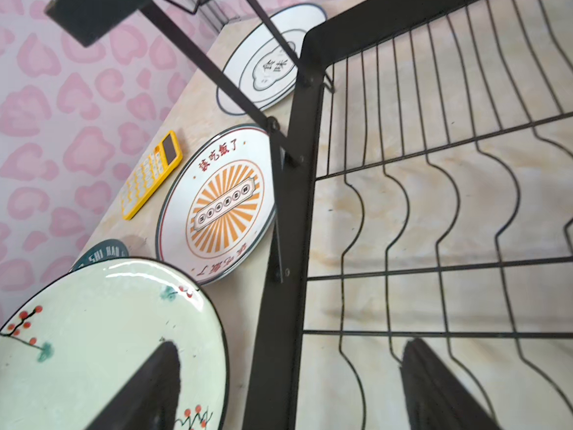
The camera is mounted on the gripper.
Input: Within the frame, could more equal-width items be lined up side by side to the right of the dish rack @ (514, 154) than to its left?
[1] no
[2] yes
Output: [1] no
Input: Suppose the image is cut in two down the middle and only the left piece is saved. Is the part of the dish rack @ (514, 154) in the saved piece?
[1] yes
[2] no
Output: [2] no
